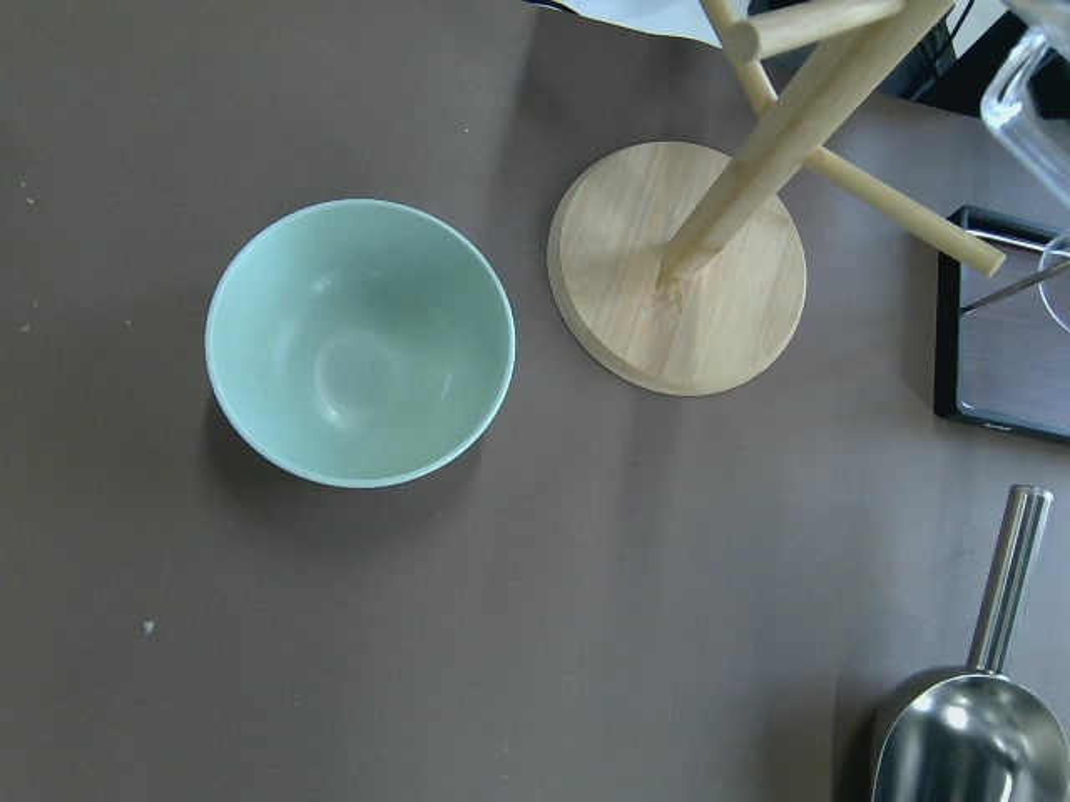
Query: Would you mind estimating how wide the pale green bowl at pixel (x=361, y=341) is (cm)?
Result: Maybe 13.2 centimeters.
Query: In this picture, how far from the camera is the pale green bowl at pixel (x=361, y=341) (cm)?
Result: Somewhere near 38.8 centimeters.
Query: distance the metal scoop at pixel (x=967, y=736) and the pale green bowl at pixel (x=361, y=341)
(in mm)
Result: Roughly 358 millimeters in a straight line.
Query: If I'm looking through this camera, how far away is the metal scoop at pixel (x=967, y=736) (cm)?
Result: I'd estimate 38.0 centimeters.
